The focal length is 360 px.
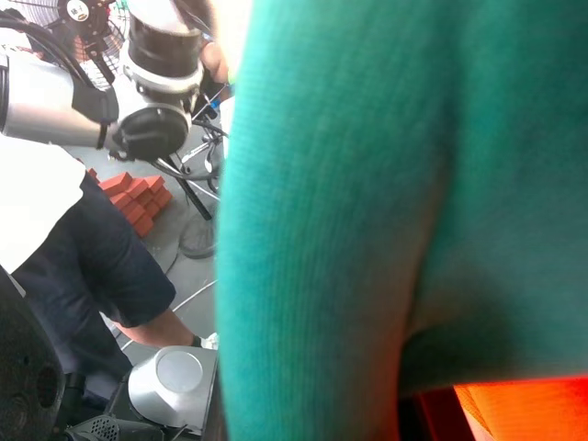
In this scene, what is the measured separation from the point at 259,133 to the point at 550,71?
0.128ft

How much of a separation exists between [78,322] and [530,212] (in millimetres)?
741

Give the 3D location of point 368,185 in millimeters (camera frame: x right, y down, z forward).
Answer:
(11, -5, 49)

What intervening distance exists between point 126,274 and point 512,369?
0.798 m

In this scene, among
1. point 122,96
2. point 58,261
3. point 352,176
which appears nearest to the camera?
point 352,176

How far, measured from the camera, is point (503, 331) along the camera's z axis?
0.060 m

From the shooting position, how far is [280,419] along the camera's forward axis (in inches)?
2.06

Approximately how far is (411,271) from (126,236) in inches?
31.10

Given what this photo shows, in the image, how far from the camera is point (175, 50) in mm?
291

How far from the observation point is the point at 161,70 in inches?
11.75

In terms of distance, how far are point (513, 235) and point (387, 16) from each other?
0.119 feet

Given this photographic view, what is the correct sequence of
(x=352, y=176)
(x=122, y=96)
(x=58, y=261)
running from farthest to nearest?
(x=58, y=261)
(x=122, y=96)
(x=352, y=176)

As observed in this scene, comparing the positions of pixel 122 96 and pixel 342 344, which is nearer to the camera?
pixel 342 344

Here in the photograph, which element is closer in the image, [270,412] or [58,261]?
[270,412]

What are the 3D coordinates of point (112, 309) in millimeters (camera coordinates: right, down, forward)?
(-384, 194, 784)

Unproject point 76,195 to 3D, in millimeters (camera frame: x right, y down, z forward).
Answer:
(-392, -46, 663)

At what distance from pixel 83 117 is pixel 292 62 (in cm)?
32.0

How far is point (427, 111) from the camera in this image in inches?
1.90

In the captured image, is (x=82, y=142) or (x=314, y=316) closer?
(x=314, y=316)

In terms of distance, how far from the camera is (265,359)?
52 mm

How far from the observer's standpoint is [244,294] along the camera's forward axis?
52 millimetres

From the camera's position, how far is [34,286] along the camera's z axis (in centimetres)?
58.7

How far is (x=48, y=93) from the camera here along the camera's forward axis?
28.9 cm
